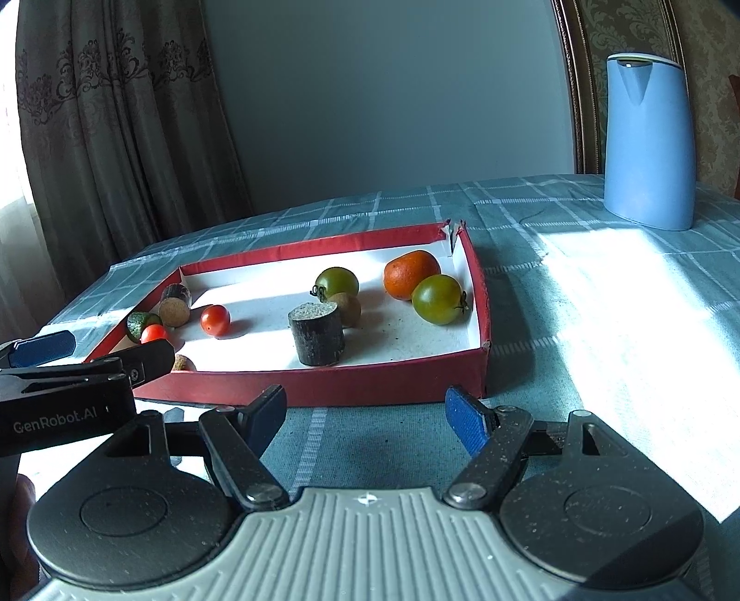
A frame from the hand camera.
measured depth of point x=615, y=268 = 25.8 cm.
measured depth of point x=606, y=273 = 25.4 cm.
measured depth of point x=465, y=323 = 23.7 cm.
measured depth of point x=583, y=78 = 64.4 cm.
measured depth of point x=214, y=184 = 120.8 cm.
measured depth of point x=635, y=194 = 33.5 cm.
